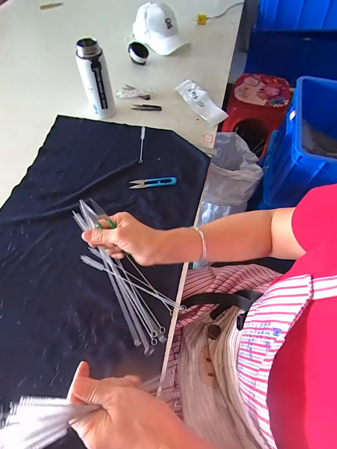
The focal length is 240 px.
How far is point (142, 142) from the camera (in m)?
0.73
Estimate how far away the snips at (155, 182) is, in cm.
64.0
